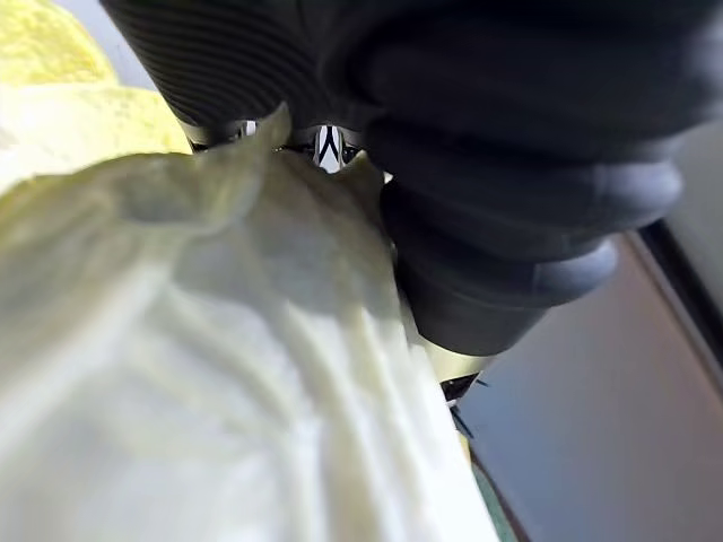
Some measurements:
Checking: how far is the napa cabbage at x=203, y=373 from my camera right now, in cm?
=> 6.5
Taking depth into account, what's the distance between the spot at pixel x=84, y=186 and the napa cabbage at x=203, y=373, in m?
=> 0.055
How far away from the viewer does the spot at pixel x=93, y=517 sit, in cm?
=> 5.6
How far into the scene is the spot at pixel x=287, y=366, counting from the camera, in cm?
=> 6.8
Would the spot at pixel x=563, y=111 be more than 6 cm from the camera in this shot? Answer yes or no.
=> No.
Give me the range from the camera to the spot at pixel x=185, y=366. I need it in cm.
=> 6.5
